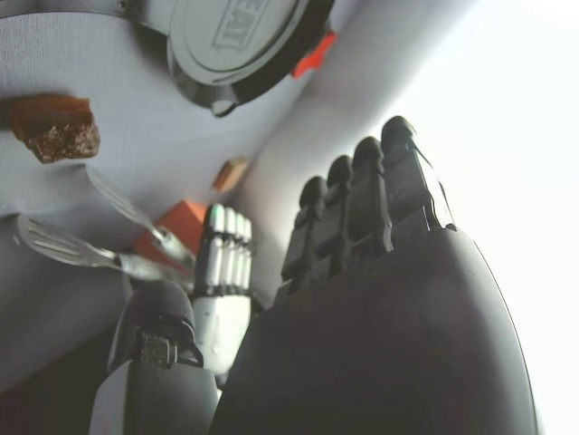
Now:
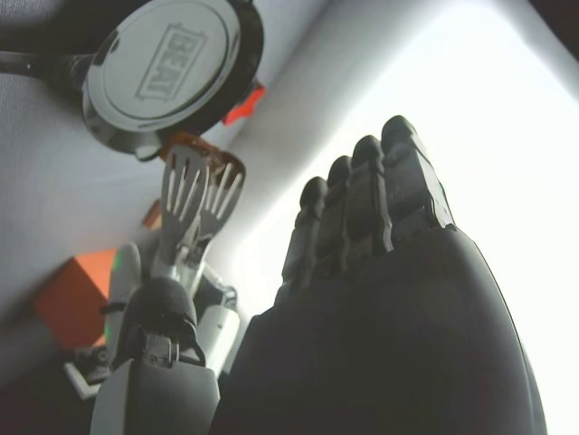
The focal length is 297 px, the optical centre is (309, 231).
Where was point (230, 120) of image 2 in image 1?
[298, 73]
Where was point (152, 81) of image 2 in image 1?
[227, 27]
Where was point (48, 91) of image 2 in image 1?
[135, 39]
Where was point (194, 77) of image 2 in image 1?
[267, 23]
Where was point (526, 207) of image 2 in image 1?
out of view
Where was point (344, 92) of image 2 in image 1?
[423, 34]
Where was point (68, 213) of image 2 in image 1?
[151, 170]
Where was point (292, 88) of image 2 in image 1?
[364, 33]
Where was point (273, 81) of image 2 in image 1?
[345, 25]
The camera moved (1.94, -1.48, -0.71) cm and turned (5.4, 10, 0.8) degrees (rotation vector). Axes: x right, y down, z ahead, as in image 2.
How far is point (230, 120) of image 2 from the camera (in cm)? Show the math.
Match in image 1: (298, 73)
Lens distortion: small
Corrected for the turn = (298, 73) rotated by (-5.4, -10, -0.8) degrees = (245, 105)
Parallax in x = 245 - 230 = 15 px
Pixels from centre = 245 - 309 = -64 px
Depth = (focal length · move right - pixels from centre · move ahead) / parallax = (297 · 1.94 - (-64) · (-0.71)) / 15 = (576.18 - 45.44) / 15 = 530.74 / 15 = 35.4 cm
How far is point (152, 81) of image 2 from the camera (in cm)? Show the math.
Match in image 1: (227, 27)
Lens distortion: small
Corrected for the turn = (227, 27) rotated by (-5.4, -10, -0.8) degrees = (172, 56)
Parallax in y = 56 - 81 = -25 px
Pixels from centre = 56 - 231 = -175 px
Depth = (focal length · move down - pixels from centre · move ahead) / parallax = (297 · (-1.48) - (-175) · (-0.71)) / (-25) = (-439.56 - 124.25) / (-25) = -563.81 / (-25) = 22.6 cm
